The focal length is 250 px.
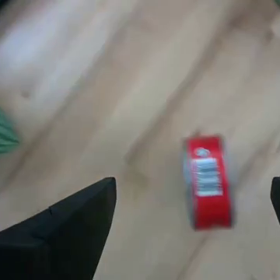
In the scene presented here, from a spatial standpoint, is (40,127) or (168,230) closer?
(168,230)

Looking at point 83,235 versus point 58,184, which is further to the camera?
point 58,184

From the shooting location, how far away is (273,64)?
271mm

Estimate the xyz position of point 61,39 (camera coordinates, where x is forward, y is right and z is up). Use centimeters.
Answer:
(31.2, -9.2, 11.8)

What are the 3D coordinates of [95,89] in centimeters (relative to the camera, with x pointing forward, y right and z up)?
(29.7, -5.0, 5.7)

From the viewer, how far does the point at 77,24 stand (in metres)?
0.312

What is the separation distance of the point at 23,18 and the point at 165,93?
7.71 inches

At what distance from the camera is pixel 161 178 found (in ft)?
0.895

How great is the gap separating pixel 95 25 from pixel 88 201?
27.6cm

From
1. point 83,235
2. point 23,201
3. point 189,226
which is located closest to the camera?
point 83,235

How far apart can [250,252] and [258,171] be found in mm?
85

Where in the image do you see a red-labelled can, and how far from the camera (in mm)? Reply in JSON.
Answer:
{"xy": [208, 181], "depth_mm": 185}

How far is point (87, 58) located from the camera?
30.4 centimetres

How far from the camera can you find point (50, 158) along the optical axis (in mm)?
294

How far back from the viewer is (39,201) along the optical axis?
0.289 meters

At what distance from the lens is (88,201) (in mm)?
82

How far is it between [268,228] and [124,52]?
9.93 inches

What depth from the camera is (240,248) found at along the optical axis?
250mm
